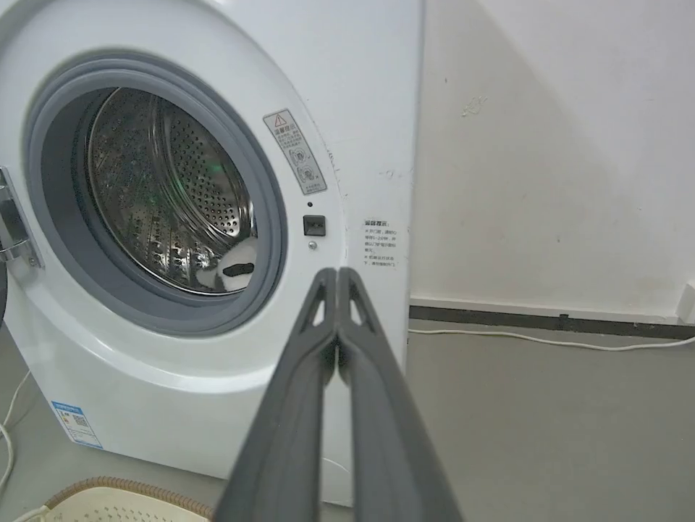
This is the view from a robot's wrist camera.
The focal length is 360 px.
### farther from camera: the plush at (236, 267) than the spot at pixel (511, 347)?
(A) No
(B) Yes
(A)

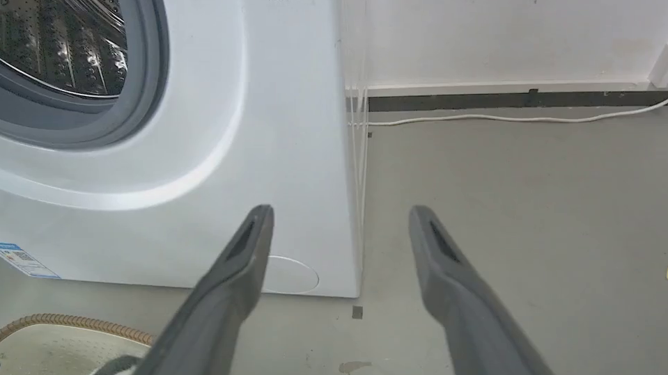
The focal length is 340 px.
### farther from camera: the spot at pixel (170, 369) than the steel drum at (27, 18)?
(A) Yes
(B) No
(B)

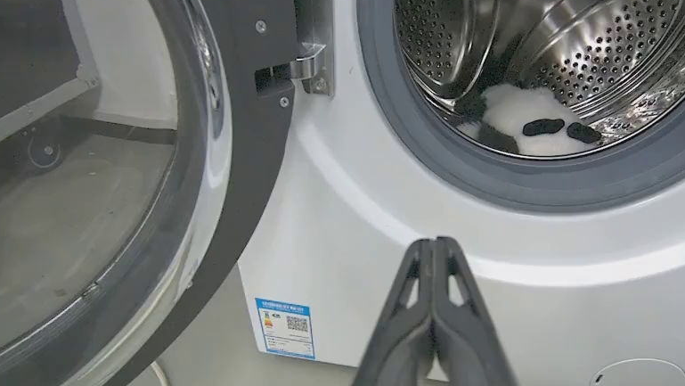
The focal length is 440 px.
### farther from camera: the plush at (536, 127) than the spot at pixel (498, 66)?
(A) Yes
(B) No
(B)

